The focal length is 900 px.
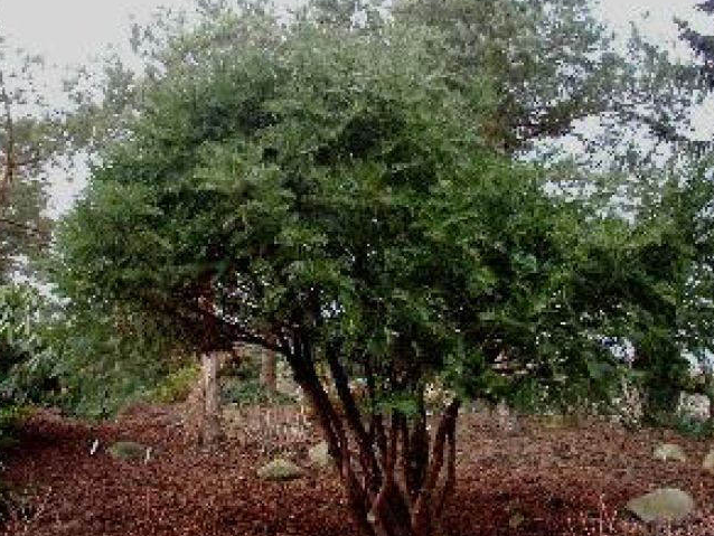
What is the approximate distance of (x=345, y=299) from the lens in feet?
14.2

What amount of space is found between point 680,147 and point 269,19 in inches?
185

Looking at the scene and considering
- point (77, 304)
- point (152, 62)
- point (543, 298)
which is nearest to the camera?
point (543, 298)

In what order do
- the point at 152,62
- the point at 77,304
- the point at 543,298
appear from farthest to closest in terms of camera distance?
the point at 152,62 > the point at 77,304 > the point at 543,298

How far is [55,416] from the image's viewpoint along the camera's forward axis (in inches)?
379

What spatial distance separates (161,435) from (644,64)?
6.44 meters

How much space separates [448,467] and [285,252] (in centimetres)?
185

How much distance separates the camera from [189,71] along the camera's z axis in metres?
5.31

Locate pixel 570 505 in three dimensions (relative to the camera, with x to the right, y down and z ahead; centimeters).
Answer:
(158, 176, 667)

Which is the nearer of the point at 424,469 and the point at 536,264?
the point at 536,264

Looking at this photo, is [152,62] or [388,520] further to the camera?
[152,62]

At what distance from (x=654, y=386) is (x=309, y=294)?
2001mm

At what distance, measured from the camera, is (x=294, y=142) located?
464 cm

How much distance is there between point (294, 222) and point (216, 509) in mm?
3300

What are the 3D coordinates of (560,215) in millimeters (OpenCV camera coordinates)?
(1013, -262, 4512)

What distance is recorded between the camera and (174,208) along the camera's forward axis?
15.8 feet

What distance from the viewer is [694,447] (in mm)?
9599

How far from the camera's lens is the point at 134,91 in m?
10.8

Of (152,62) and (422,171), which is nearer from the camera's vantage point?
(422,171)

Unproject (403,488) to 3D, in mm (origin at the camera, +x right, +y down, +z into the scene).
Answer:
(291, 1380, 5639)

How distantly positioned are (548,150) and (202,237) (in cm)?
199

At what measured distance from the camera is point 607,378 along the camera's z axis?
4.47 meters

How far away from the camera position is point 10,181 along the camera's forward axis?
13.6 meters
